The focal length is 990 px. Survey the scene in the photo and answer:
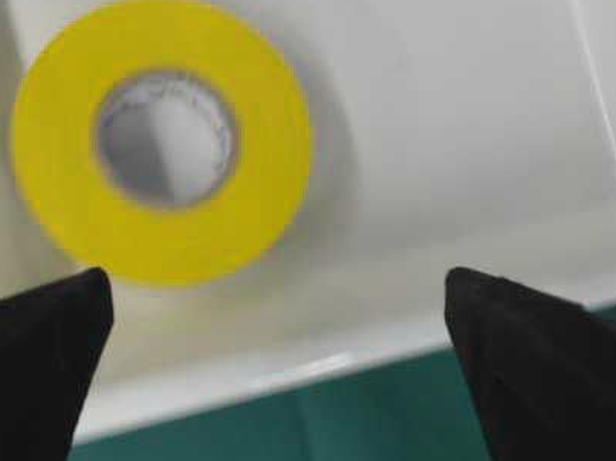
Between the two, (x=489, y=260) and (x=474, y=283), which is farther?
(x=489, y=260)

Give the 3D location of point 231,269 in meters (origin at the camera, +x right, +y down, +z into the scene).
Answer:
(-0.019, 0.010, 0.245)

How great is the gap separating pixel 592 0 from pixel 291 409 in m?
0.146

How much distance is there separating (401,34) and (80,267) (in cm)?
11.0

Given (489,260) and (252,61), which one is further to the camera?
(489,260)

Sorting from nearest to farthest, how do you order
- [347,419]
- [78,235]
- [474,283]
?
[474,283], [78,235], [347,419]

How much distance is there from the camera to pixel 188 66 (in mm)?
248

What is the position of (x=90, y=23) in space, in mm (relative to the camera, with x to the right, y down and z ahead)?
(-53, -51, 243)

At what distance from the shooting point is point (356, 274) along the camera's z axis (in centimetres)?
27.1

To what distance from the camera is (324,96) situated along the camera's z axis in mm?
275

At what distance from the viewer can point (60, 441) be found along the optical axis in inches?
5.48

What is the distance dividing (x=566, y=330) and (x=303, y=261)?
0.512 ft

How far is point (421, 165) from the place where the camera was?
27.9 centimetres

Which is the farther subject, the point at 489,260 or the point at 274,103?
the point at 489,260

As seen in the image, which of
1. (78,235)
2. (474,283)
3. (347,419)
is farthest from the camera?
(347,419)

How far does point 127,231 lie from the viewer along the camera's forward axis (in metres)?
0.240

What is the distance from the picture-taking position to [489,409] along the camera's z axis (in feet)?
0.465

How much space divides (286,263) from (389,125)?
1.91 inches

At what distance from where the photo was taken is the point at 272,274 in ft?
0.873

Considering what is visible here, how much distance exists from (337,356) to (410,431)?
0.180 ft

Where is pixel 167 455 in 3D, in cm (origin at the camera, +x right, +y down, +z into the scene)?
(-3.6, 5.9, 25.5)

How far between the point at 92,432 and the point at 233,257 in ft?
0.186

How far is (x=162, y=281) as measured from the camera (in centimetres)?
24.0
